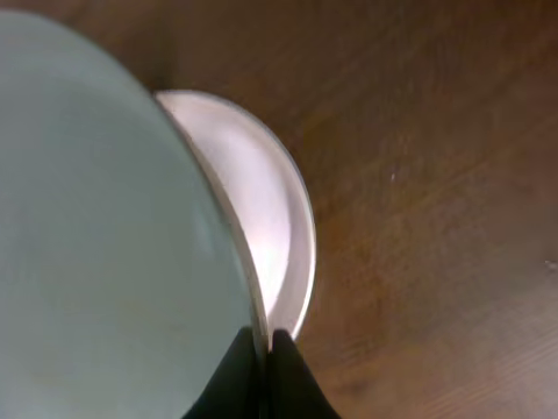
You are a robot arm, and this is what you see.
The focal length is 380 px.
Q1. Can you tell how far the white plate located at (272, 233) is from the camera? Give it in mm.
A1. approximately 213 millimeters

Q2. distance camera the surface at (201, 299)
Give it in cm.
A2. approximately 10.2 centimeters

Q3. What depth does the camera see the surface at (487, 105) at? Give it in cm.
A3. approximately 19.7 centimeters

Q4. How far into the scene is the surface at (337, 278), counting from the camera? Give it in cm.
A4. approximately 21.0 centimeters

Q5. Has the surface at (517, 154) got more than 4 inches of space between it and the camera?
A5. yes

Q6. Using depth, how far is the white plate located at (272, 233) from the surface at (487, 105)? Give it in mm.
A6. approximately 130 millimeters

